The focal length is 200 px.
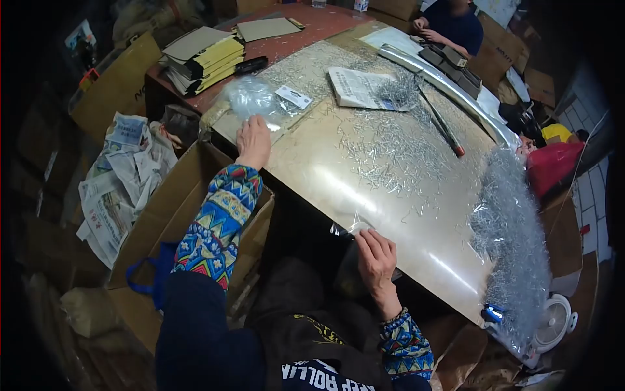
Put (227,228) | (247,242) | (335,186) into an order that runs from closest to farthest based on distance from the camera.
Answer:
(227,228), (335,186), (247,242)

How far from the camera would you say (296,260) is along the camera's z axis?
60.1 centimetres

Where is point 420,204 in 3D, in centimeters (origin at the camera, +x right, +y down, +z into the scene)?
(26.0, 0.9, 44.6)

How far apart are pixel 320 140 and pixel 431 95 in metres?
0.511

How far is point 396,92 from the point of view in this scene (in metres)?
0.514

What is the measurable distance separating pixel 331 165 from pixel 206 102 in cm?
44.9

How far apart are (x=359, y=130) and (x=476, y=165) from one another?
0.434 m

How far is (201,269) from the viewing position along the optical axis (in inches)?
9.04

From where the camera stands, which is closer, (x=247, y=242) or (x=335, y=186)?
(x=335, y=186)

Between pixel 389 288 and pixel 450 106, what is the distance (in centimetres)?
70.3

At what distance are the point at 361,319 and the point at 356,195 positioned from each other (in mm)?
400

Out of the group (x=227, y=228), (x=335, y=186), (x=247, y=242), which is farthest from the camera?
(x=247, y=242)

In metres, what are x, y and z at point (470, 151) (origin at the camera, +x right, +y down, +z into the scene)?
(0.545, -0.172, 0.527)

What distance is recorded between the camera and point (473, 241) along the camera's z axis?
0.421m

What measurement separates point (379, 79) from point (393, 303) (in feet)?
2.211

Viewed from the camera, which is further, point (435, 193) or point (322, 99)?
point (322, 99)

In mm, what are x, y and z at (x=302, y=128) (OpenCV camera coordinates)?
(-32, -186, 490)

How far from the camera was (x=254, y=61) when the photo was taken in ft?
1.776

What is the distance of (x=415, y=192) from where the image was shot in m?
0.455

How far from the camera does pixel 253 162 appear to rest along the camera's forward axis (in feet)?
1.253

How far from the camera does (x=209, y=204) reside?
30.8 cm

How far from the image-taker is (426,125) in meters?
0.531
